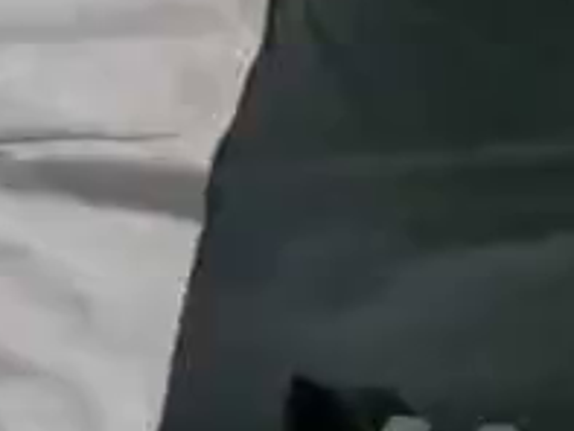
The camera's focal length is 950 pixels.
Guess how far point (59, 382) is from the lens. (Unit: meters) Looks like 0.219 meters.
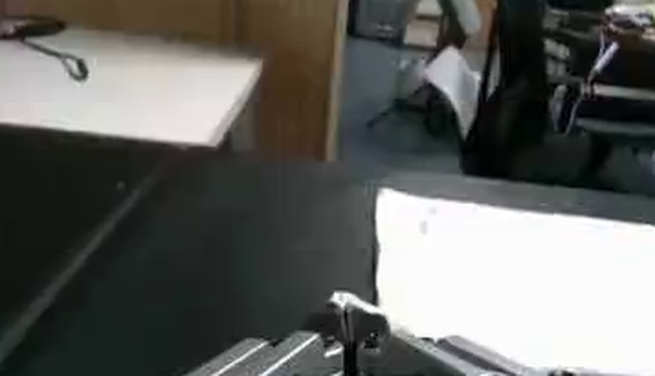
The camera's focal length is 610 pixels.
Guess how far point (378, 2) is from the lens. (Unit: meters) Looks like 6.196 meters.
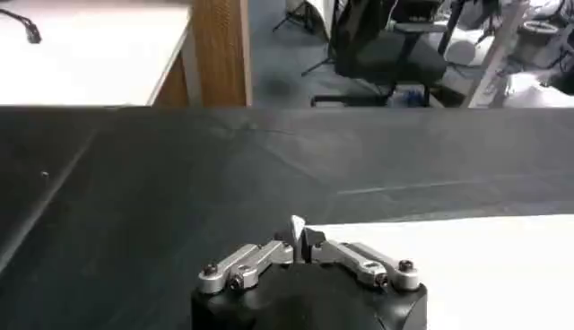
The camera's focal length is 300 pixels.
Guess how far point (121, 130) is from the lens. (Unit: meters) Looks like 0.319 meters.
